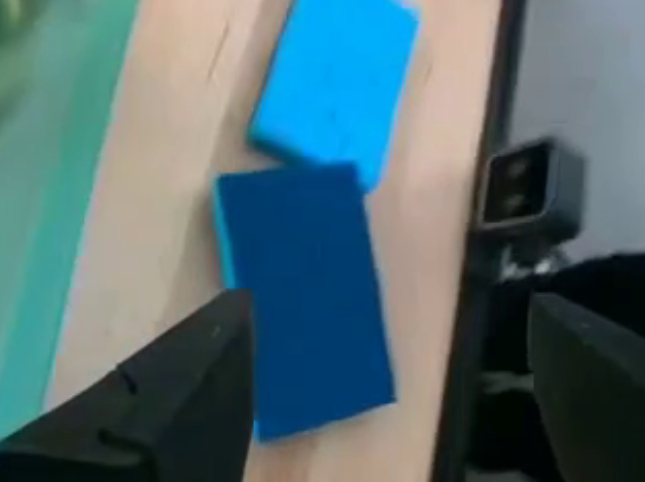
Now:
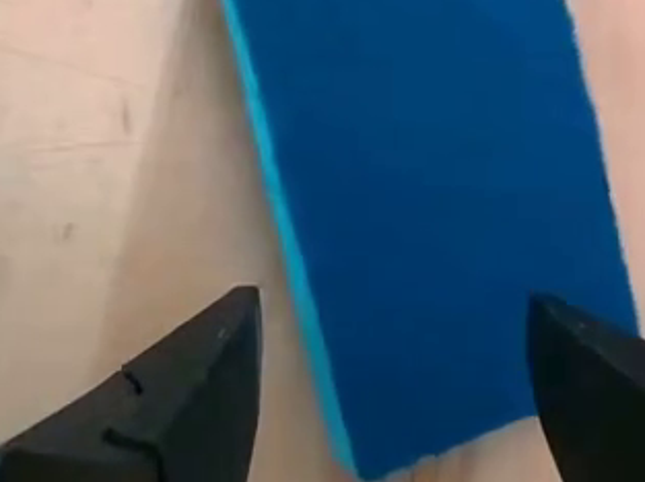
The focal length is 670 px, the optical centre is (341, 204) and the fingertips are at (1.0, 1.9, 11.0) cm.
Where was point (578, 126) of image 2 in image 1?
[369, 289]
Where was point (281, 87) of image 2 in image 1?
[243, 271]
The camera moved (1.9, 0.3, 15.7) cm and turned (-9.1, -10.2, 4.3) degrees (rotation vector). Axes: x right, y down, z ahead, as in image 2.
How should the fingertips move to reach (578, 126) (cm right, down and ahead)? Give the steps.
In image 1: (369, 289)
Lens distortion: small
Corrected for the turn = (369, 289) rotated by (9.1, 10.2, -4.3) degrees = (493, 176)
Parallax in x = 493 - 578 = -85 px
Pixels from centre = 493 - 341 = 152 px
Depth = (focal length * move right - pixels from centre * move ahead) / parallax = (670 * 1.9 - 152 * 15.7) / (-85) = (1273 - 2386.4) / (-85) = -1113.4 / (-85) = 13.1 cm
Right of the camera = (x - centre x) * depth / focal length = (578 - 341) * 13.1 / 670 = 4.6 cm
Down from the camera = (y - centre y) * depth / focal length = (126 - 204) * 13.1 / 670 = -1.5 cm
Offset = (right, down, depth) - fingertips = (4.6, -1.5, 13.1) - (1.0, 1.9, 11.0) = (3.6, -3.4, 2.1) cm
Would closing now pinch that exact spot? no
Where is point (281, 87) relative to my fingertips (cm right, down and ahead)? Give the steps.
In image 1: (243, 271)
Lens distortion: small
Corrected for the turn = (243, 271) rotated by (9.1, 10.2, -4.3) degrees = (364, 167)
Parallax in x = 364 - 281 = 83 px
Pixels from centre = 364 - 341 = 23 px
Depth = (focal length * move right - pixels from centre * move ahead) / parallax = (670 * 1.9 - 23 * 15.7) / 83 = (1273 - 361.1) / 83 = 911.9 / 83 = 11.0 cm
Right of the camera = (x - centre x) * depth / focal length = (281 - 341) * 11.0 / 670 = -1.0 cm
Down from the camera = (y - centre y) * depth / focal length = (87 - 204) * 11.0 / 670 = -1.9 cm
Offset = (right, down, depth) - fingertips = (-1.0, -1.9, 11.0) - (1.0, 1.9, 11.0) = (-2.0, -3.8, 0.0) cm
Would closing now pinch that exact spot? no
